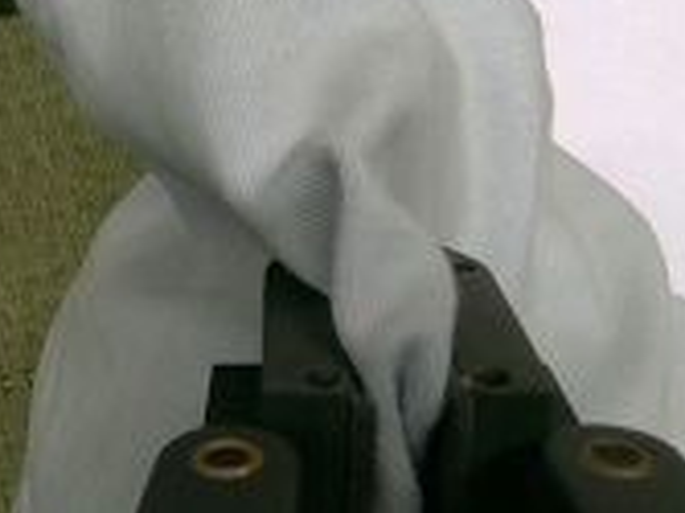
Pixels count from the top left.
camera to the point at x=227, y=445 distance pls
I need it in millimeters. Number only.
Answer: 75
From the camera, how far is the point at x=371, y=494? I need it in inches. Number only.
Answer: 3.4
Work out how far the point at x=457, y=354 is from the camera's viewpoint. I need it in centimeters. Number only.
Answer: 8.7
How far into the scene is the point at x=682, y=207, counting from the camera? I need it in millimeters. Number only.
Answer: 455
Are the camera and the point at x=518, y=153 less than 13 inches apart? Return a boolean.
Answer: True
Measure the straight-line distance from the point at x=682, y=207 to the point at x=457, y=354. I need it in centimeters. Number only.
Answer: 40.2
